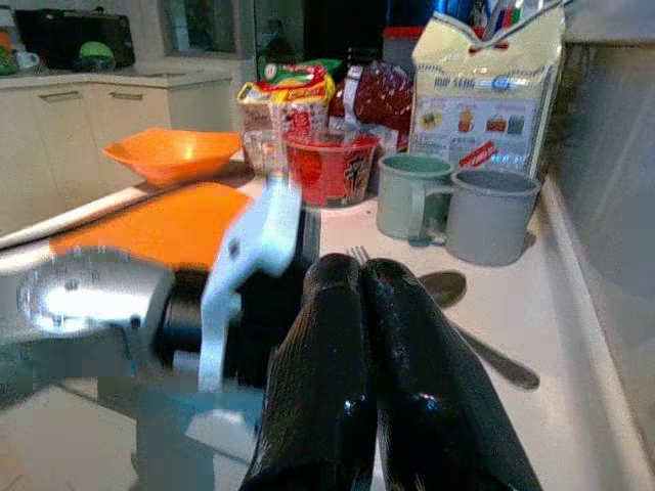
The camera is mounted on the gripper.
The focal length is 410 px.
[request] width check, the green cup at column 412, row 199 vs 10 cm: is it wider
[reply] No.
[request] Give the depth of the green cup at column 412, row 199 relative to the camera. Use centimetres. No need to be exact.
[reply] 41
